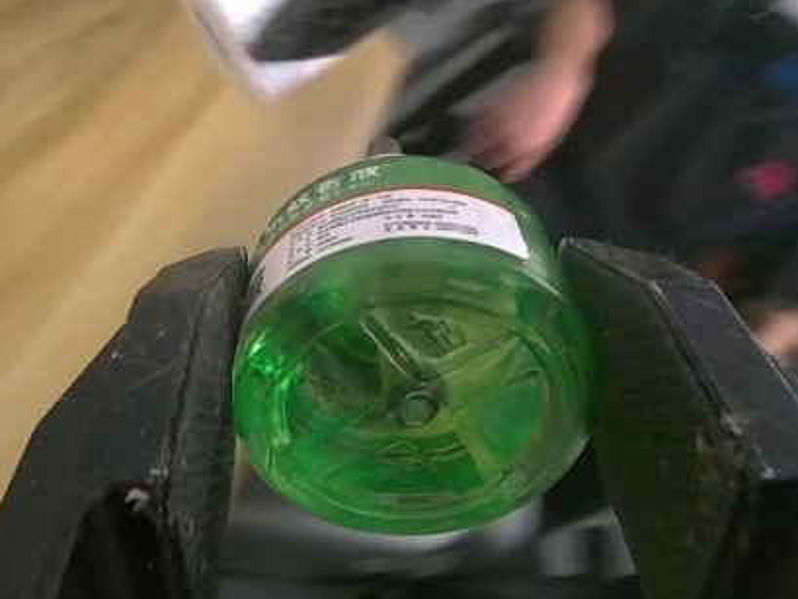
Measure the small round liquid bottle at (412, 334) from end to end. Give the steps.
Physical span ≈ 4.6 cm
Endpoints: (412, 157), (412, 535)
Apparent span = 535 - 157 = 378 px
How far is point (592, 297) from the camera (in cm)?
8.8
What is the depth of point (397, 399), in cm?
8.6
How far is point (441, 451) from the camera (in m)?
0.090
